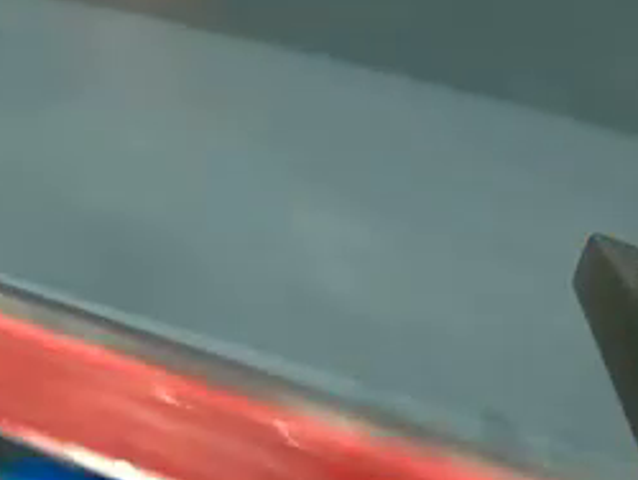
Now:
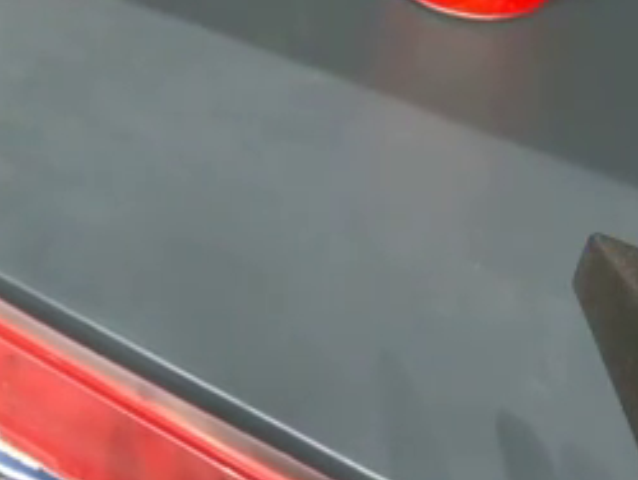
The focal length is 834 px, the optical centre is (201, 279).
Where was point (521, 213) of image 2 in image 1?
[143, 72]
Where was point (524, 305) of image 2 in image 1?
[135, 140]
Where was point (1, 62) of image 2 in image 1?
out of view
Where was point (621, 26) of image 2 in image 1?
out of view
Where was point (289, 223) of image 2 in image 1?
out of view
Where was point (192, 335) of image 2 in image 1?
out of view
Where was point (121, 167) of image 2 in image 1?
out of view
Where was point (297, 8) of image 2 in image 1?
out of view
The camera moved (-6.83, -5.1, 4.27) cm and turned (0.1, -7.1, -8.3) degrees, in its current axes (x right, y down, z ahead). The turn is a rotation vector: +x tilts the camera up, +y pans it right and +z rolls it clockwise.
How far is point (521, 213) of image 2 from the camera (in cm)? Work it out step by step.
Same point in image 1: (143, 72)
Lens distortion: small
Without the rotation = (143, 72) rotated by (-0.1, 7.1, 8.3) degrees = (277, 75)
Disparity in x = 277 − 521 = -244 px
Pixels from centre = 277 − 201 = 76 px
Depth = (focal length × move right − pixels from centre × move ahead) ÷ disparity = (834 × (-6.83) − 76 × 4.27) ÷ (-244) = (-5696.22 − 324.52) ÷ (-244) = -6020.74 ÷ (-244) = 24.7 cm
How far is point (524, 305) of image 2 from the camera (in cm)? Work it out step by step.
Same point in image 1: (135, 140)
Lens distortion: small
Without the rotation = (135, 140) rotated by (-0.1, 7.1, 8.3) degrees = (259, 141)
Disparity in x = 259 − 524 = -265 px
Pixels from centre = 259 − 201 = 58 px
Depth = (focal length × move right − pixels from centre × move ahead) ÷ disparity = (834 × (-6.83) − 58 × 4.27) ÷ (-265) = (-5696.22 − 247.66) ÷ (-265) = -5943.88 ÷ (-265) = 22.4 cm
